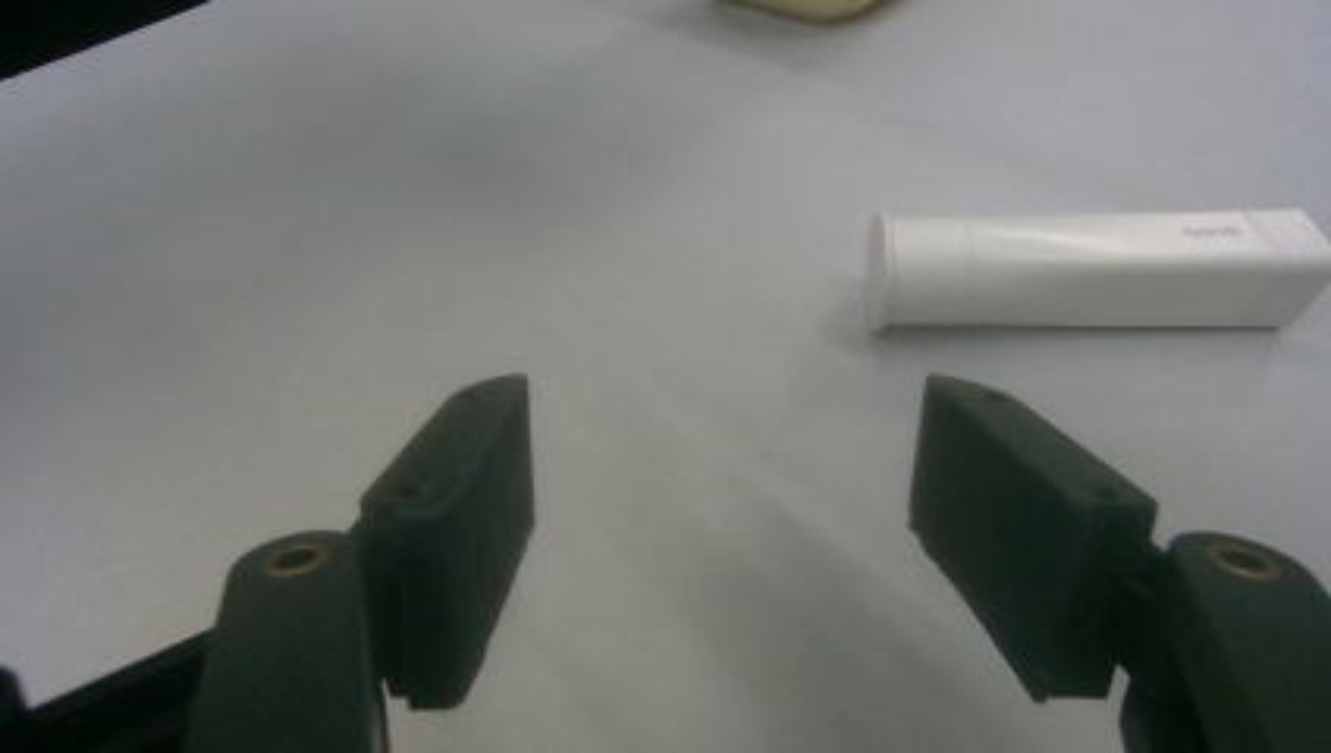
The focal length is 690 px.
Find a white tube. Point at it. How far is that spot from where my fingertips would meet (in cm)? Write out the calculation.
Where the fingertips would meet: at (718, 416), depth ≈ 11.2 cm
White tube: at (1084, 271), depth ≈ 14.3 cm
Forward = object depth - fingertip depth = 14.3 - 11.2 = 3.1 cm
Right of the fingertips ≈ 8.0 cm
Down from the fingertips ≈ -2.9 cm
Distance = sqrt(forward^2 + right^2 + down^2) = sqrt(3.1^2 + 8.0^2 + (-2.9)^2) = 9.1 cm
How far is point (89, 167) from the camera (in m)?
0.27
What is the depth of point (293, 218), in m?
0.23
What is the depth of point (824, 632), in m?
0.12
